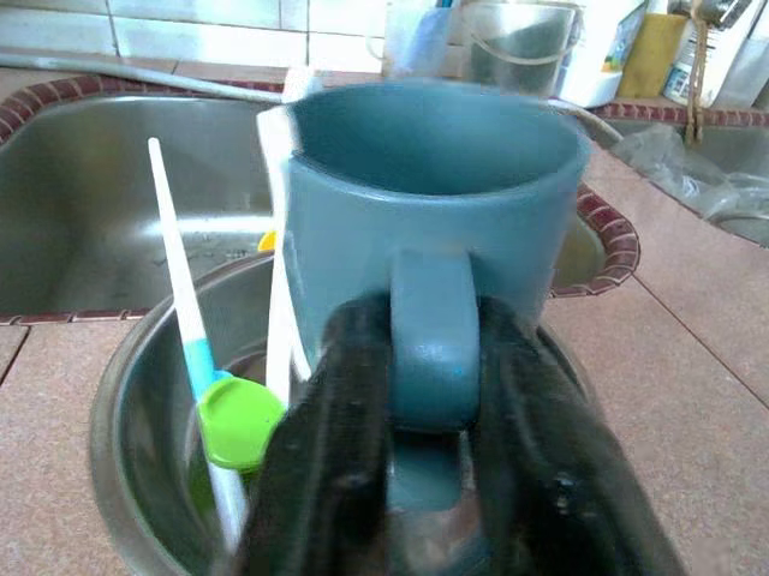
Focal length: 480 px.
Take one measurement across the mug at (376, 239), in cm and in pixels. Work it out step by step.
True size ≈ 7.1 cm
Opposite edges: (274, 212), (549, 286)
Size in the image = √((549 - 274)² + (286 - 212)²) = 285 px
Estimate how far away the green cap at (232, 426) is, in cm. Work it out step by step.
True size ≈ 2.6 cm
Opposite edges: (215, 464), (253, 382)
Size in the image = √((253 - 215)² + (464 - 382)²) = 90 px
Distance from the camera = focal length · true size / size in the image = 480 · 2.6 / 90 = 13.9 cm
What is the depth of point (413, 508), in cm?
10.0
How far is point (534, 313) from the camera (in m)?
0.125
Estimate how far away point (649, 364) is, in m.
0.215
